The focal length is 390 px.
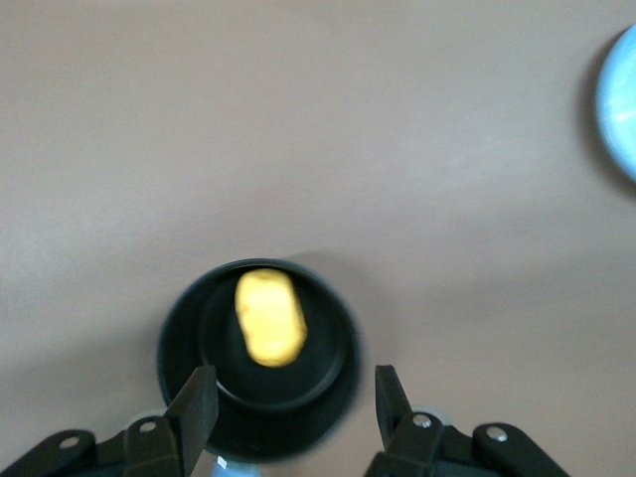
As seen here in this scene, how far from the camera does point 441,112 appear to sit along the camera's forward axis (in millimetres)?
395

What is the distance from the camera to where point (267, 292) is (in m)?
0.34

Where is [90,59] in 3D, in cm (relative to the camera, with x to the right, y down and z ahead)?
(-23.8, -18.8, 39.5)

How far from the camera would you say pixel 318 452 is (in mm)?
395

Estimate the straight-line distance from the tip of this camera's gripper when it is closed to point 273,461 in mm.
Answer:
203

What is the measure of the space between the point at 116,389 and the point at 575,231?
0.50m

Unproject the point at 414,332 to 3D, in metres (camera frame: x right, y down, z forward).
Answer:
(0.097, 0.095, 0.395)

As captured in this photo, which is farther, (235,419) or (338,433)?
(338,433)

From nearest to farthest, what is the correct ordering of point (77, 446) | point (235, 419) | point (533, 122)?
point (77, 446)
point (235, 419)
point (533, 122)

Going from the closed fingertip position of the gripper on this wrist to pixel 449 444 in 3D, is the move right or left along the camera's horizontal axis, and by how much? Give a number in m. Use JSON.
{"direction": "right", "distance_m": 0.047}

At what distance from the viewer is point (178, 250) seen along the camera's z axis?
15.58 inches

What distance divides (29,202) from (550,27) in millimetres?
569

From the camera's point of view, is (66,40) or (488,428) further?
(66,40)

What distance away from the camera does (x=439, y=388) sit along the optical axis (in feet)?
1.30

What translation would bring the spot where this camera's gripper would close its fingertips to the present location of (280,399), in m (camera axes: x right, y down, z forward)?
(-0.029, 0.100, 0.219)

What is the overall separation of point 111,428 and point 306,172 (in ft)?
1.10

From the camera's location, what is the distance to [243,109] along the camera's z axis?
1.297 feet

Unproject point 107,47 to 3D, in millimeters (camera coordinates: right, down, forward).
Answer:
(-220, -200, 395)

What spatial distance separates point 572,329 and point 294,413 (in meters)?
0.30

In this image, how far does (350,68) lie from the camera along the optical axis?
1.296 feet

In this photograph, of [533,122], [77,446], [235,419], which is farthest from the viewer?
[533,122]

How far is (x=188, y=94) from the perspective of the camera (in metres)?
0.40

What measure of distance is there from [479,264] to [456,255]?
25 millimetres

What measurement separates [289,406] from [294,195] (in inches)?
8.34

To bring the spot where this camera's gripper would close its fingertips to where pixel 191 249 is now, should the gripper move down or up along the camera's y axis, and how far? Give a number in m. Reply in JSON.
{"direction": "up", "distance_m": 0.050}

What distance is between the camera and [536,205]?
0.40 metres

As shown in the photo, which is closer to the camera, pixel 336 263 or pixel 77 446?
pixel 77 446
